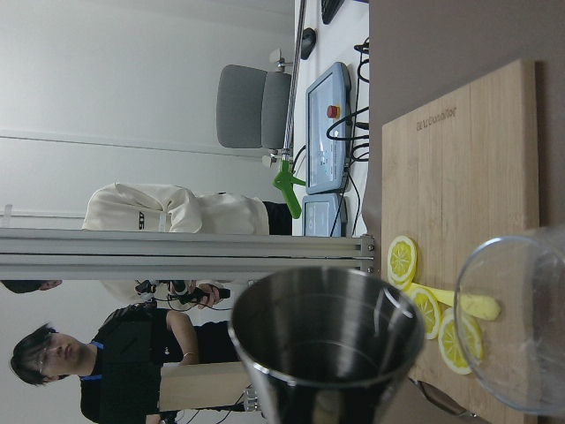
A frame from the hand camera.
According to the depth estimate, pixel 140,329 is 109.7 cm from the camera.
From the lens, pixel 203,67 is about 257.0 cm away.
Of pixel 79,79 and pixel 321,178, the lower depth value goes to pixel 321,178.
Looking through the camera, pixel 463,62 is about 45.7 cm away.
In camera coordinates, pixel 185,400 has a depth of 114.1 cm.
